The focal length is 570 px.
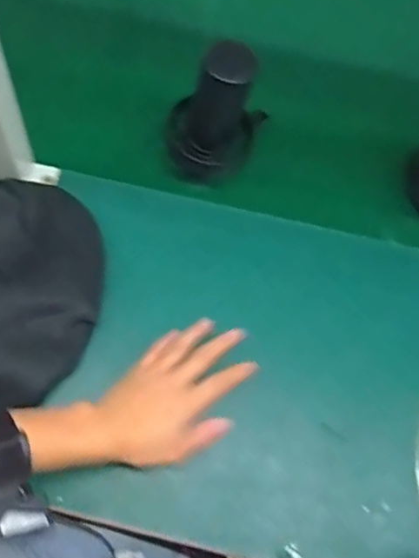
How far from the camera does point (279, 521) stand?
1.796 feet

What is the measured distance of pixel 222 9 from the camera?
0.911 m

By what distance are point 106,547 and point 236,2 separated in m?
0.799

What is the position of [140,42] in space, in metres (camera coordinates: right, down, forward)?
(-0.114, -0.389, 0.918)

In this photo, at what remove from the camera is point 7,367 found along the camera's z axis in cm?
50.8

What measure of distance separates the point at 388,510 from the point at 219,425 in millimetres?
181

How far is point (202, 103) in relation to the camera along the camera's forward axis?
56.8cm

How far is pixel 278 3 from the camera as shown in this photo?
0.918 m

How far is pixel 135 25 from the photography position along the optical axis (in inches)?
35.54

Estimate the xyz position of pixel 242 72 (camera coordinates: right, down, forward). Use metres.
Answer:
(0.030, -0.196, 0.540)

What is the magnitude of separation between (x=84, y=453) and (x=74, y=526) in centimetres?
11.4

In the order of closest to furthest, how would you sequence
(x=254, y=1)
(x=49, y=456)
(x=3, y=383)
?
(x=49, y=456) < (x=3, y=383) < (x=254, y=1)

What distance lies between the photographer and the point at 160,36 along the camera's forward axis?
0.919 m

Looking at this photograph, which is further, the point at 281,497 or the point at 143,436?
the point at 281,497

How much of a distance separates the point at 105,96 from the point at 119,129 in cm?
5.9

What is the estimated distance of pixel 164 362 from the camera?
552mm

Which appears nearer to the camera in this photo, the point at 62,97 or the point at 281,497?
the point at 281,497

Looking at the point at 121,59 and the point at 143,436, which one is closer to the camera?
the point at 143,436

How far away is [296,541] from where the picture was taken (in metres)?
0.540

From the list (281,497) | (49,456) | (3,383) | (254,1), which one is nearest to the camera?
(49,456)

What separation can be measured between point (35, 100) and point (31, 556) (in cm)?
68.9

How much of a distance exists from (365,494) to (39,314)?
356mm

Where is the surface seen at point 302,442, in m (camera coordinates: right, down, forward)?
(0.094, 0.167, 0.604)
